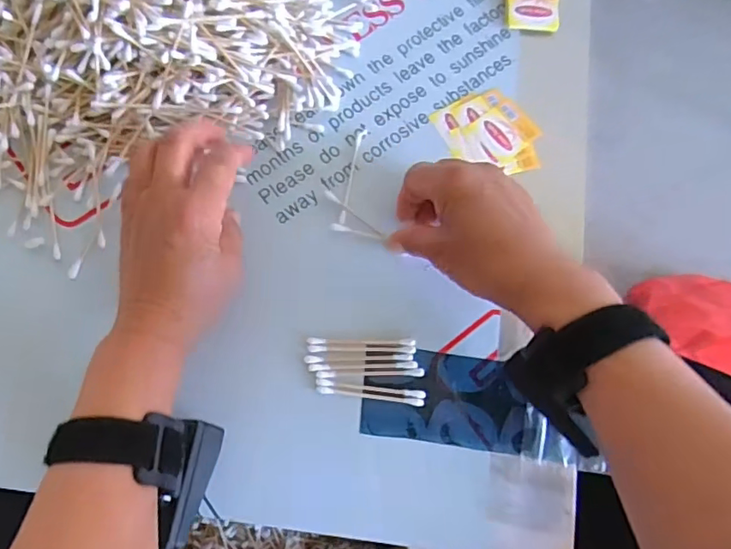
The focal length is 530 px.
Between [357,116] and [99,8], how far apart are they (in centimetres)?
18.9

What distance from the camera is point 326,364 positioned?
1.189ft

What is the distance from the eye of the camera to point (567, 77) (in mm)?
434

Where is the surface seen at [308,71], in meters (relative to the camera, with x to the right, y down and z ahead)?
(-0.041, -0.146, 0.383)

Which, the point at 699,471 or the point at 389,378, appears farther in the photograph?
the point at 389,378

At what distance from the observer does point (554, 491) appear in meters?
0.364

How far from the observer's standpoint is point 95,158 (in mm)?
362

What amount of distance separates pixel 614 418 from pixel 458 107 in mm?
253

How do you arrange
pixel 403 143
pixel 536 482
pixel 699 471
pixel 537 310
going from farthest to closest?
pixel 403 143, pixel 536 482, pixel 537 310, pixel 699 471

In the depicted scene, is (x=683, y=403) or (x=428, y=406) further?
(x=428, y=406)

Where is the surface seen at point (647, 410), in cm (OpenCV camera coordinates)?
(12.5, 6.1, 25.0)

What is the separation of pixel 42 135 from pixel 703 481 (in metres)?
0.427

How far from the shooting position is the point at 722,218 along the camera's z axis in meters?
1.152

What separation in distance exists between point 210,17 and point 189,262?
17.9 centimetres

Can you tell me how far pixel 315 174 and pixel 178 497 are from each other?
23.4 centimetres

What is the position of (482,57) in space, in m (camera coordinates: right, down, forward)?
(0.090, -0.170, 0.429)

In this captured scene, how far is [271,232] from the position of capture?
1.255 ft

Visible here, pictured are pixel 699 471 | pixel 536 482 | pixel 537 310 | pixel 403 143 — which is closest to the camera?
pixel 699 471

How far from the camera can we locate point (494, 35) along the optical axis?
0.434m

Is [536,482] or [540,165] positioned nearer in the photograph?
[536,482]

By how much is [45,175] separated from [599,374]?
0.369m

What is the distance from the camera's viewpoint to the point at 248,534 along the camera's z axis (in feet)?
2.190

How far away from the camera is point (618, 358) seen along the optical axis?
262 millimetres
